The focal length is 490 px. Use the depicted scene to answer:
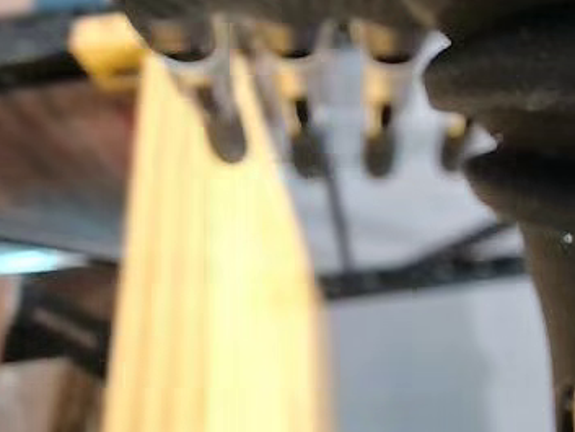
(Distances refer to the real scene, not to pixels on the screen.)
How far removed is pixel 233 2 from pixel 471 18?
0.162 ft

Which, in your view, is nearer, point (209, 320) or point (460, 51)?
point (460, 51)

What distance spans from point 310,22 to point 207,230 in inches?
5.88

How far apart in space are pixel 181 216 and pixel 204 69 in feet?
0.406

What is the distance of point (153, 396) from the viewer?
0.203 metres

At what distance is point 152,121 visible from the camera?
0.953ft

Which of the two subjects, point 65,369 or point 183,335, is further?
point 65,369

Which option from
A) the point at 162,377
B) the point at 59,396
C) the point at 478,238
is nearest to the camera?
the point at 162,377

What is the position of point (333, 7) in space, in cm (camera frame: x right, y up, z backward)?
(0.9, 3.8, -9.5)

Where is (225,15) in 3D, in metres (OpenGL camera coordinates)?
(-0.012, 0.039, -0.105)

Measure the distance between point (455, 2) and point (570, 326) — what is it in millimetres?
43

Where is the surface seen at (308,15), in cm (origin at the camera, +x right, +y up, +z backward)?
(0.4, 3.7, -9.8)

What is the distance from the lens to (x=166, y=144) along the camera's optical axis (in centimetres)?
27.5

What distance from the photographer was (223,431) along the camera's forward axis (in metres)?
0.206

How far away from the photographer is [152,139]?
28.3cm

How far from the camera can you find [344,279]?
682 mm

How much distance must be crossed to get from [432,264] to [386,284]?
2.68 inches

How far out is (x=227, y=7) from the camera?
9.9cm

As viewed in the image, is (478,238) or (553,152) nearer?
(553,152)

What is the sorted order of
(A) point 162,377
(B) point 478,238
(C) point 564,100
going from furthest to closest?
1. (B) point 478,238
2. (A) point 162,377
3. (C) point 564,100

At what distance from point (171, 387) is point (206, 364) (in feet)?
0.055

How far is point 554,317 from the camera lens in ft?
0.205

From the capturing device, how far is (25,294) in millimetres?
440
